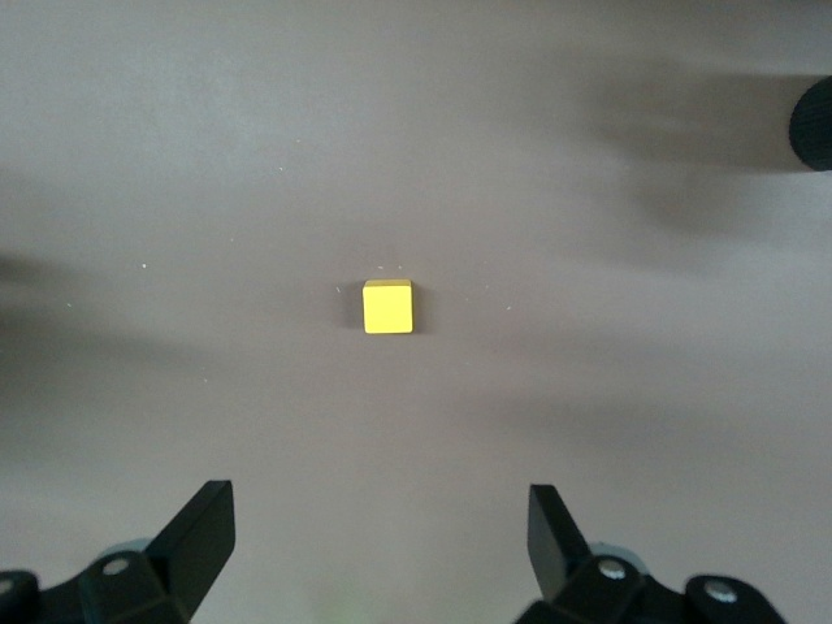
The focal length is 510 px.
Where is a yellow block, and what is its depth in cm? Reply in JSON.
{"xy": [388, 308], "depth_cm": 51.8}
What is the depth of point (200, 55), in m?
0.511
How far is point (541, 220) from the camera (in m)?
0.547
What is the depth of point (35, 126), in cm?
52.7
